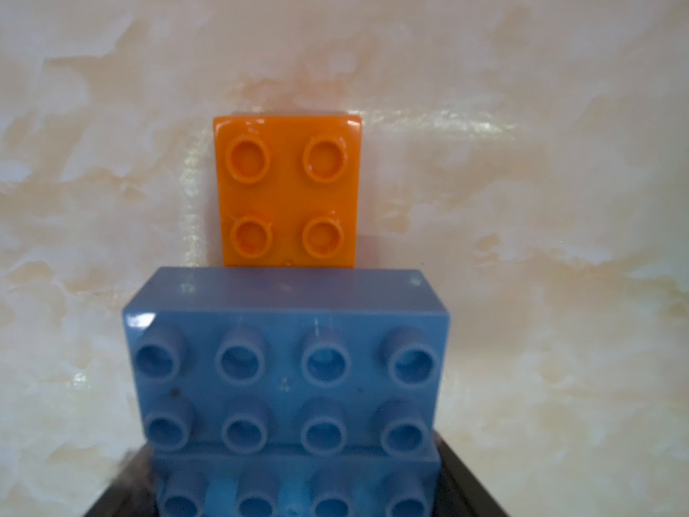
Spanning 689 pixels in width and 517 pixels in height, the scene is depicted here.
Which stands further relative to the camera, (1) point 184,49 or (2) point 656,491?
(2) point 656,491

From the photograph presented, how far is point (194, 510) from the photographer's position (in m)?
0.075

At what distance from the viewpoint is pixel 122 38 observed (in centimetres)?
8.1

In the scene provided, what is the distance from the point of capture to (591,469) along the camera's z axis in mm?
149

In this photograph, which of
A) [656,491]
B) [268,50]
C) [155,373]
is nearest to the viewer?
[155,373]

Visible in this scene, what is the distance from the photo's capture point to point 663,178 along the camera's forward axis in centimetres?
11.3

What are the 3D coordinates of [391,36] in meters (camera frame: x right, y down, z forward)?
(0.011, -0.051, 0.091)

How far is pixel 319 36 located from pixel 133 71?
0.048 m

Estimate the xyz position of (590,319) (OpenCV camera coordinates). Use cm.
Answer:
(7.5, 1.8, 12.6)

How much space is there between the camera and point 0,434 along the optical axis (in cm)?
11.3

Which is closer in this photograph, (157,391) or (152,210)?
(157,391)

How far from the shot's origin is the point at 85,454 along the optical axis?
0.120 meters

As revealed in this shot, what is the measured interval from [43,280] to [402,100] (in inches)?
4.60

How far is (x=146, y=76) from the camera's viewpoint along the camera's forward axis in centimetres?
8.5

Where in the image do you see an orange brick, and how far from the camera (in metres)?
[289, 189], 0.082 metres

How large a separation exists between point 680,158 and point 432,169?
0.215 feet

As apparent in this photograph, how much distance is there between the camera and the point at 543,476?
14.7 centimetres

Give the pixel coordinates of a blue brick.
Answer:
(297, 515)
